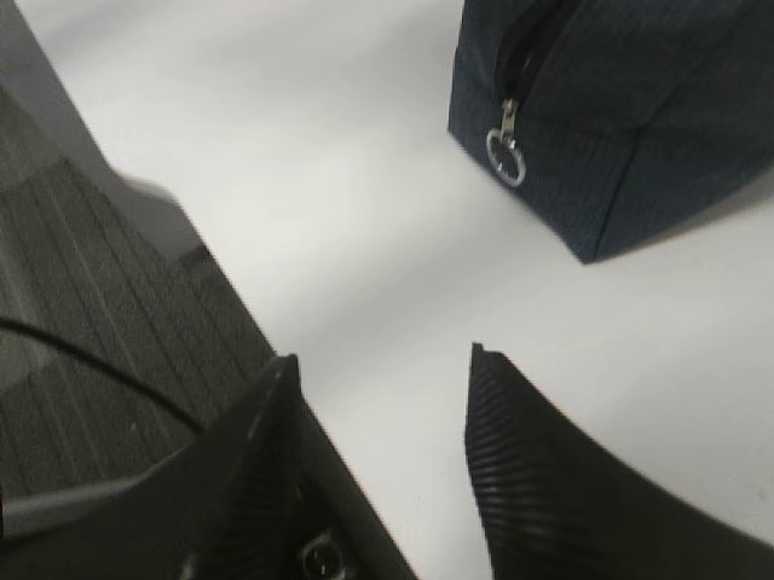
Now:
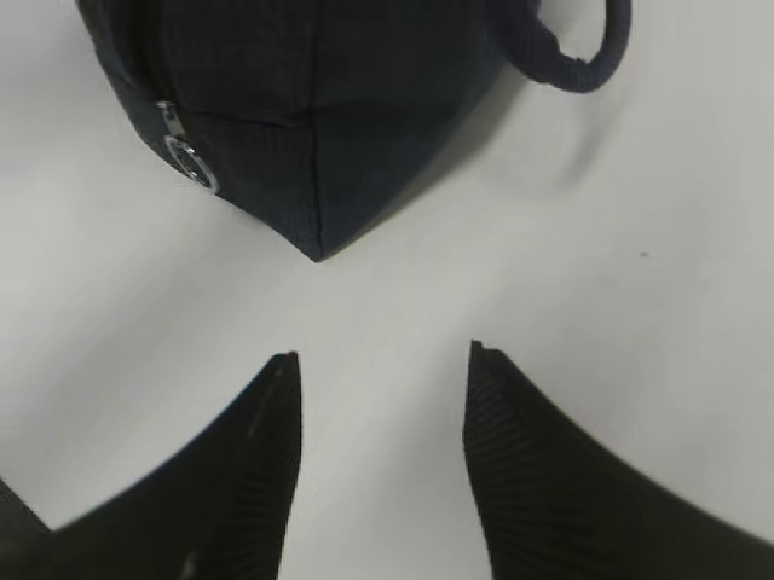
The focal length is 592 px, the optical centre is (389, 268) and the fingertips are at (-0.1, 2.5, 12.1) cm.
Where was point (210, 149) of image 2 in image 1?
[529, 147]
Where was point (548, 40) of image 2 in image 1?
out of view
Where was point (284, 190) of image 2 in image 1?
[583, 194]
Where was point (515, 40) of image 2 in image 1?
out of view
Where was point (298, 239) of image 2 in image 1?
[575, 240]
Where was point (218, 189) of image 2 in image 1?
[522, 180]
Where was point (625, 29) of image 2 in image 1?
out of view
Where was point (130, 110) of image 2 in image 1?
[461, 105]
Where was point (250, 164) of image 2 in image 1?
[561, 167]
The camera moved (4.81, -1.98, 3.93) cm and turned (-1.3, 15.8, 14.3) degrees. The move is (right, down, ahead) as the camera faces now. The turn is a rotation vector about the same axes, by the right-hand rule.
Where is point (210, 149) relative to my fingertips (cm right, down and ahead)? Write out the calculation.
Same point in image 1: (529, 147)
Lens distortion: small
Corrected for the turn = (529, 147) rotated by (1.3, -15.8, -14.3) degrees = (330, 125)
Shift in x = 330 - 210 = 120 px
Pixels from centre = 330 - 389 = -59 px
Depth = (focal length * move right - pixels from centre * move ahead) / shift = (592 * 4.81 - (-59) * 3.93) / 120 = (2847.52 - (-231.87)) / 120 = 3079.39 / 120 = 25.7 cm
Right of the camera = (x - centre x) * depth / focal length = (210 - 389) * 25.7 / 592 = -7.8 cm
Down from the camera = (y - centre y) * depth / focal length = (149 - 268) * 25.7 / 592 = -5.2 cm
Offset = (right, down, depth) - fingertips = (-7.8, -5.2, 25.7) - (-0.1, 2.5, 12.1) = (-7.7, -7.7, 13.6) cm
Between the fingers? no
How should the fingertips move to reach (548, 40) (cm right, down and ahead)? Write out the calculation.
Same point in image 1: out of view, so can't triangulate
Estimated depth: about 19.7 cm
Right of the camera = (x - centre x) * depth / focal length = (548 - 389) * 19.7 / 592 = 5.3 cm
Down from the camera = (y - centre y) * depth / focal length = (40 - 268) * 19.7 / 592 = -7.6 cm
Offset = (right, down, depth) - fingertips = (5.3, -7.6, 19.7) - (-0.1, 2.5, 12.1) = (5.4, -10.1, 7.6) cm
Between the fingers? no
